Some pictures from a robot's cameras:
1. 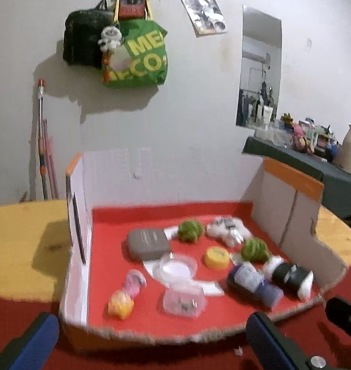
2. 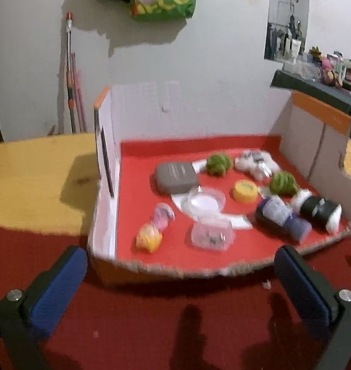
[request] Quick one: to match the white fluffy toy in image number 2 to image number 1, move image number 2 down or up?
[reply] Down.
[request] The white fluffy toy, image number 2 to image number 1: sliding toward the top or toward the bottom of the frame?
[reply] Toward the bottom.
